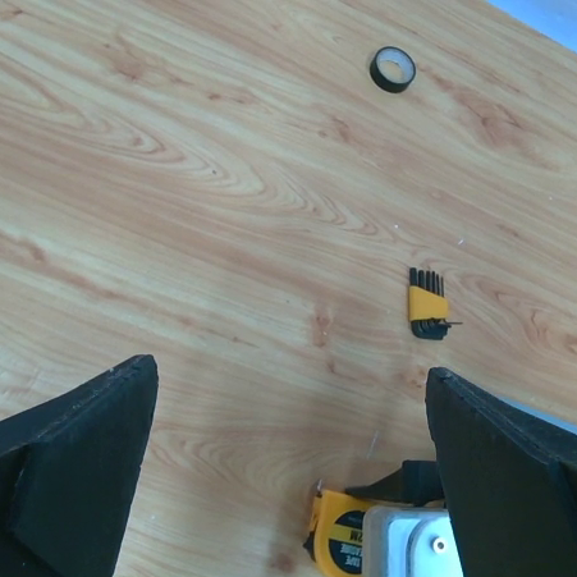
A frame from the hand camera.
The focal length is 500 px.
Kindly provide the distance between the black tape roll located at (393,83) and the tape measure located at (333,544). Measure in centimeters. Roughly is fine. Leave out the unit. 39
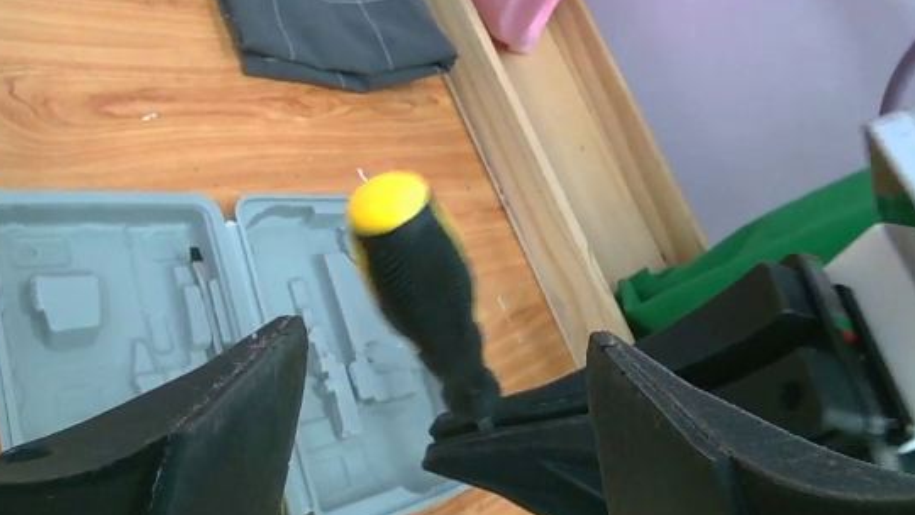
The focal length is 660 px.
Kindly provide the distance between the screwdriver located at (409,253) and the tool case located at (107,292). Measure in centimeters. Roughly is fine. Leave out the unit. 25
